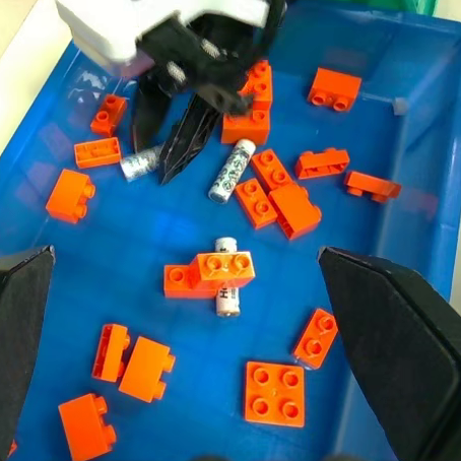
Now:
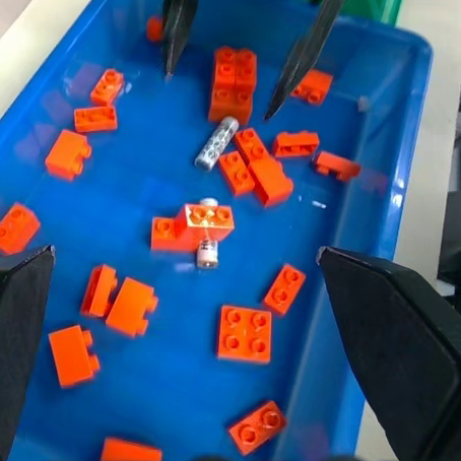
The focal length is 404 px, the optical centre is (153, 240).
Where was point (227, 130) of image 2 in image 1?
[243, 155]
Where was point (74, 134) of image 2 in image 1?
[76, 173]
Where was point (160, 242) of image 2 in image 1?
[174, 292]
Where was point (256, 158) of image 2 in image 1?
[277, 185]
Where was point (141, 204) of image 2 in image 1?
[152, 247]
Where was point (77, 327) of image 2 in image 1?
[89, 396]
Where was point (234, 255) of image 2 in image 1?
[257, 301]
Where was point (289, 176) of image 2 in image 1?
[316, 203]
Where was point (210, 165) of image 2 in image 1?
[226, 197]
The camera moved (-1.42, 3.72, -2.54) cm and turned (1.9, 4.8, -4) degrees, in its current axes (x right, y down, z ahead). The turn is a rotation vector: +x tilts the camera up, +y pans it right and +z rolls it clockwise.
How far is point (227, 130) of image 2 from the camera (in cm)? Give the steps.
Match in image 1: (243, 155)
Lens distortion: small
Corrected for the turn = (243, 155) rotated by (-1.9, -4.8, 4) degrees = (213, 175)
Shift in y = 175 - 130 = 45 px
Pixels from centre = 175 - 240 = -65 px
Depth = (focal length · move down - pixels from centre · move ahead) / shift = (404 · 3.72 - (-65) · (-2.54)) / 45 = (1502.88 - 165.1) / 45 = 1337.78 / 45 = 29.7 cm
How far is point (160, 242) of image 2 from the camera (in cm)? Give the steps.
Match in image 1: (174, 292)
Lens distortion: small
Corrected for the turn = (174, 292) rotated by (-1.9, -4.8, 4) degrees = (136, 306)
Shift in y = 306 - 242 = 64 px
Pixels from centre = 306 - 240 = 66 px
Depth = (focal length · move down - pixels from centre · move ahead) / shift = (404 · 3.72 - 66 · (-2.54)) / 64 = (1502.88 - (-167.64)) / 64 = 1670.52 / 64 = 26.1 cm
